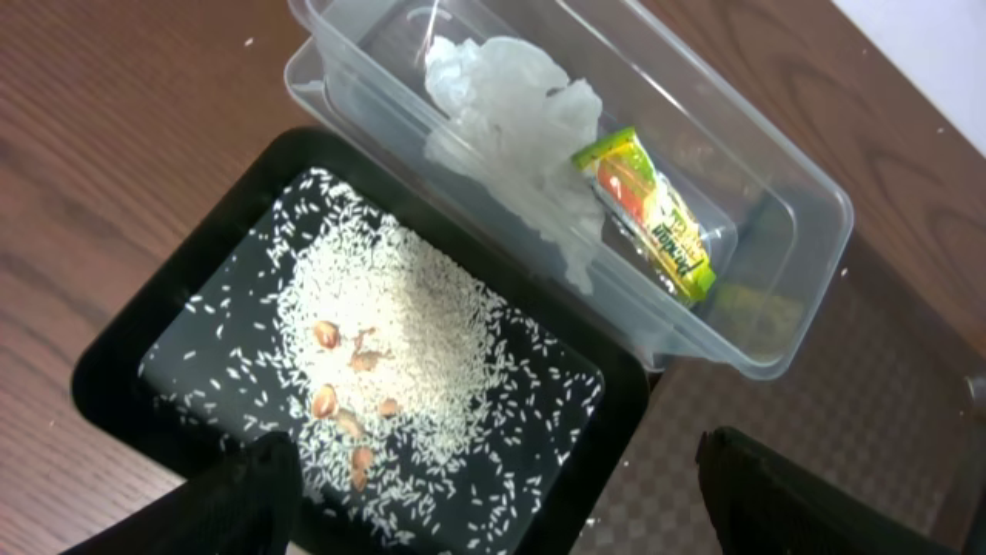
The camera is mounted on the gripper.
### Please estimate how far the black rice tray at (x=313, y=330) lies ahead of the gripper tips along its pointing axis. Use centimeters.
Roughly 18.5 cm

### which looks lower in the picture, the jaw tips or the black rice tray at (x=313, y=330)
The jaw tips

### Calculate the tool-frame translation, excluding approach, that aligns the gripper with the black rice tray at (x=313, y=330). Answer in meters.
Left: 0.110 m, down: 0.088 m

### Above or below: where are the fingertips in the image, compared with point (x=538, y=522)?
Above

